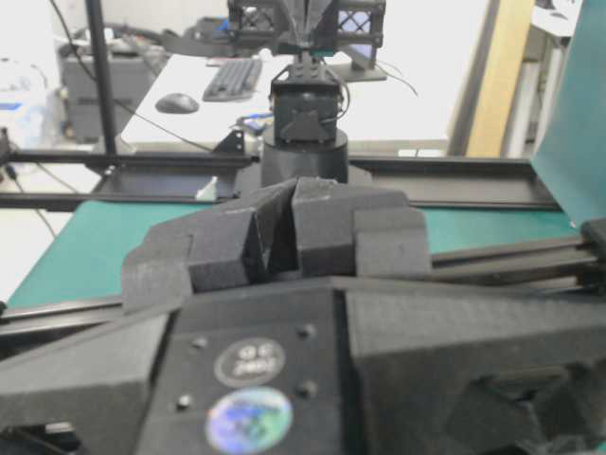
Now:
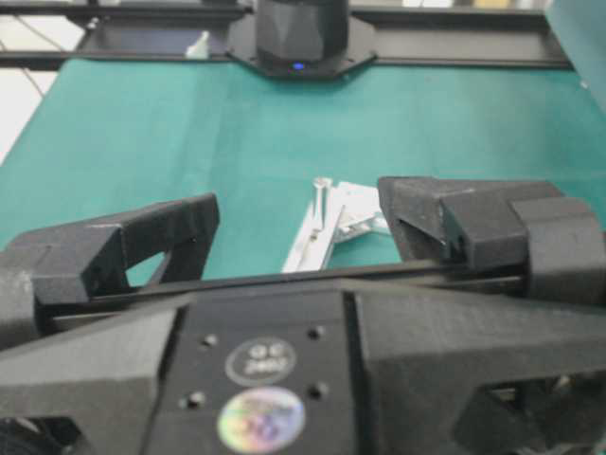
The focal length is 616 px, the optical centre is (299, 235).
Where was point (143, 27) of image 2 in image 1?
[157, 173]
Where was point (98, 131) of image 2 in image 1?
[109, 264]
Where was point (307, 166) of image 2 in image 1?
hidden
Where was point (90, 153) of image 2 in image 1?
[101, 284]
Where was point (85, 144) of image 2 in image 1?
[97, 276]
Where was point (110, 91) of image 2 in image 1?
[123, 228]
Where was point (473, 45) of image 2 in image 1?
[464, 190]
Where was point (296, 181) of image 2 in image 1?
hidden
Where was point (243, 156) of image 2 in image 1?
hidden
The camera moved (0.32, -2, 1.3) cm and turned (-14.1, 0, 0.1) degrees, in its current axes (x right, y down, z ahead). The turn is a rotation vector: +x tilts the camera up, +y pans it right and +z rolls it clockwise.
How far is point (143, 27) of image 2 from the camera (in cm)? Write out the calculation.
Match in image 1: (157, 173)
Lens distortion: small
Corrected for the turn = (157, 173) rotated by (14.1, 0, -0.1) degrees = (149, 13)
Shift in y = 13 - 27 = -14 px
Pixels from centre = 13 - 235 = -222 px
Depth = (focal length * move down - pixels from centre * move ahead) / shift = (616 * (-2) - (-222) * 1.3) / (-14) = (-1232 - (-288.6)) / (-14) = -943.4 / (-14) = 67.4 cm
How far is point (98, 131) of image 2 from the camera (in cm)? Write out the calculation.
Match in image 1: (109, 264)
Lens distortion: small
Corrected for the turn = (109, 264) rotated by (14.1, 0, -0.1) degrees = (105, 111)
Shift in y = 111 - 131 = -20 px
Pixels from centre = 111 - 235 = -124 px
Depth = (focal length * move down - pixels from centre * move ahead) / shift = (616 * (-2) - (-124) * 1.3) / (-20) = (-1232 - (-161.2)) / (-20) = -1070.8 / (-20) = 53.5 cm
